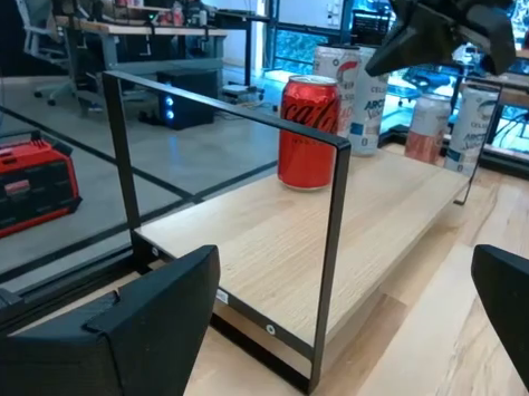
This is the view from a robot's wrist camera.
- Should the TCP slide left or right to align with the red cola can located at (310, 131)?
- left
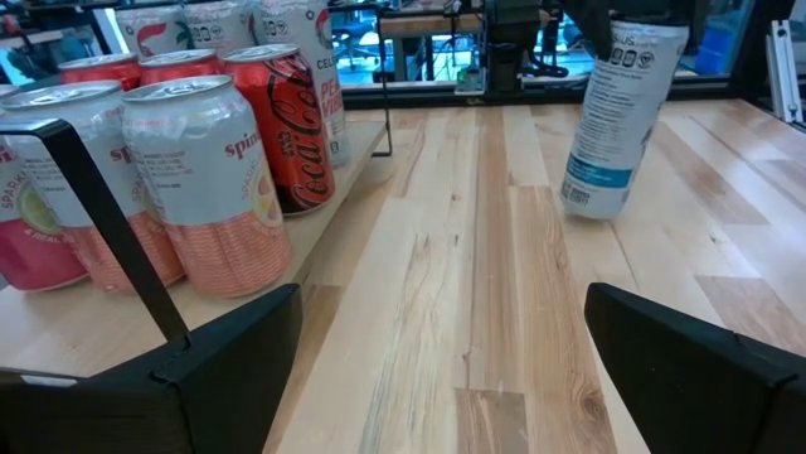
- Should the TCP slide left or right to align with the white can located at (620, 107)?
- right
